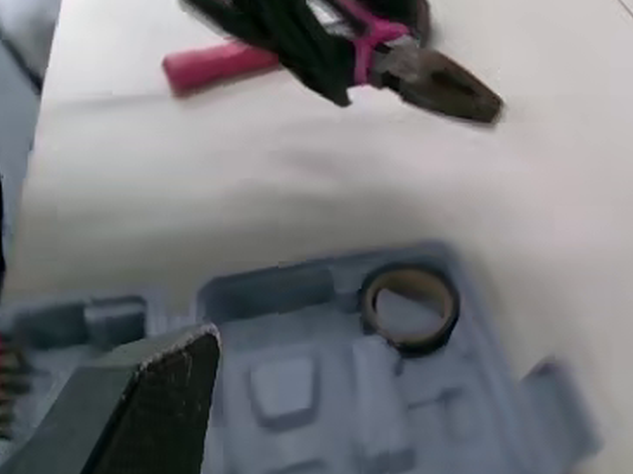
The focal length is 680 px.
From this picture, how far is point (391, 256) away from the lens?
0.300 metres

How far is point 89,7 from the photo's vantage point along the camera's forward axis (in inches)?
20.13

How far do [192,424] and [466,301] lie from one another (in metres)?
0.210

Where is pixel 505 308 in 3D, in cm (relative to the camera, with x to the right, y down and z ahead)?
(8.4, 3.2, 29.3)

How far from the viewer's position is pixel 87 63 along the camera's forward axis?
463mm

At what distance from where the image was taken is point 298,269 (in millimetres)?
298

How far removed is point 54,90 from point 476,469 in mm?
349

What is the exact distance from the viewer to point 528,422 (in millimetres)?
237

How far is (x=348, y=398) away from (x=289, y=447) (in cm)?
3.0

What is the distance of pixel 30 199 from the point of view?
1.234 feet

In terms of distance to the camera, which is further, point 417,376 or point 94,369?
point 417,376

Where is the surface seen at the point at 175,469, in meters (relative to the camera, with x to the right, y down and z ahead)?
(-0.017, 0.028, 0.083)

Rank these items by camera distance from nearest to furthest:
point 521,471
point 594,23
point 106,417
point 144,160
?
point 106,417 → point 521,471 → point 144,160 → point 594,23

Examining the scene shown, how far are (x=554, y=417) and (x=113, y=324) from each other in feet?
0.595

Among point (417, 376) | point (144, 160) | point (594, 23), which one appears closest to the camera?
point (417, 376)

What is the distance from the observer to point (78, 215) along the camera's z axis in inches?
14.27

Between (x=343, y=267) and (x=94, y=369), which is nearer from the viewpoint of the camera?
(x=94, y=369)

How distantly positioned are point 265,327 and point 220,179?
10.7 cm

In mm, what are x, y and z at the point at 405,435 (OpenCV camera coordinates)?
(33, 74, 245)

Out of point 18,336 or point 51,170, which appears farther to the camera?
point 51,170

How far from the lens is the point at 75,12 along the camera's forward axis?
0.507 meters

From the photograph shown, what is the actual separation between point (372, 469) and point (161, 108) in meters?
0.266

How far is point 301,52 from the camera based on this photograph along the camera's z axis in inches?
10.93
